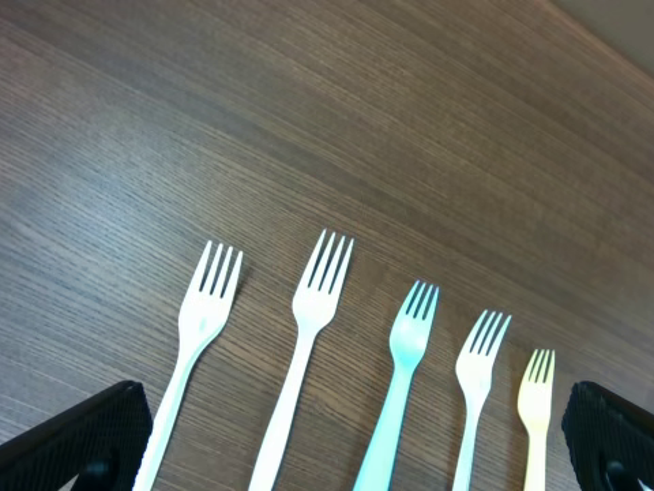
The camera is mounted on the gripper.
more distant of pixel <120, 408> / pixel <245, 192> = pixel <245, 192>
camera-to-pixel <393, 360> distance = 28.4 centimeters
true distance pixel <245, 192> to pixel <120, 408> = 21.1 centimeters
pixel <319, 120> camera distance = 30.7 centimeters
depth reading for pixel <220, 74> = 30.0 centimeters
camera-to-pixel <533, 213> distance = 32.6 centimeters
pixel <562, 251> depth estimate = 32.5 centimeters
